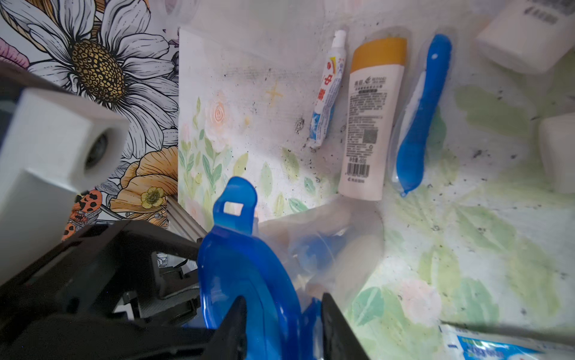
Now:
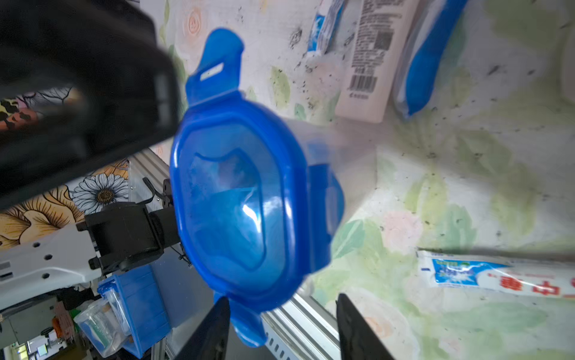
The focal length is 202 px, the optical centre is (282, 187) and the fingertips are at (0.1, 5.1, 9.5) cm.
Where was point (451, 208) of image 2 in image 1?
[466, 281]
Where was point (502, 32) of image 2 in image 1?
[476, 122]
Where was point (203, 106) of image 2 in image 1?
[224, 230]
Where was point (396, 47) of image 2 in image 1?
[382, 140]
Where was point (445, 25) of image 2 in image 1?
[423, 121]
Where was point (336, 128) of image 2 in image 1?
[342, 200]
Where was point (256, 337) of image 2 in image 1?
out of view
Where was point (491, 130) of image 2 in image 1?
[488, 207]
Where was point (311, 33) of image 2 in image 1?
[310, 126]
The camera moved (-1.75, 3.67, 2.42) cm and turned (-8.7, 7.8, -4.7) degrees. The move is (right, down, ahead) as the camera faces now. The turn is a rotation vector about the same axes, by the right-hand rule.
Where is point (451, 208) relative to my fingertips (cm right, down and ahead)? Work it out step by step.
In image 1: (466, 281)
Lens distortion: small
Without the rotation = (466, 281) rotated by (8.7, -7.8, 4.7) degrees = (407, 250)
Disparity in x = 407 − 451 = -44 px
Pixels from centre = 407 − 282 = 125 px
Depth = (focal length × move right − pixels from centre × move ahead) / disparity = (202 × (-1.75) − 125 × 2.42) / (-44) = (-353.5 − 302.5) / (-44) = -656 / (-44) = 14.9 cm
Right of the camera ≈ 12.6 cm
Down from the camera ≈ 1.4 cm
Offset = (right, down, depth) − fingertips = (12.6, 1.4, 14.9) − (0.1, 5.1, 9.5) = (12.5, -3.7, 5.4) cm
Between the fingers? no
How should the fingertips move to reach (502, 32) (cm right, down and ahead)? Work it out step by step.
In image 1: (476, 122)
Lens distortion: small
Without the rotation = (476, 122) rotated by (8.7, -7.8, 4.7) degrees = (443, 110)
Disparity in y = 110 − 32 = 78 px
Pixels from centre = 110 − 187 = -77 px
Depth = (focal length × move down − pixels from centre × move ahead) / disparity = (202 × 3.67 − (-77) × 2.42) / 78 = (741.34 − (-186.34)) / 78 = 927.68 / 78 = 11.9 cm
Right of the camera ≈ 13.0 cm
Down from the camera ≈ -8.6 cm
Offset = (right, down, depth) − fingertips = (13.0, -8.6, 11.9) − (0.1, 5.1, 9.5) = (12.9, -13.7, 2.4) cm
Between the fingers? no
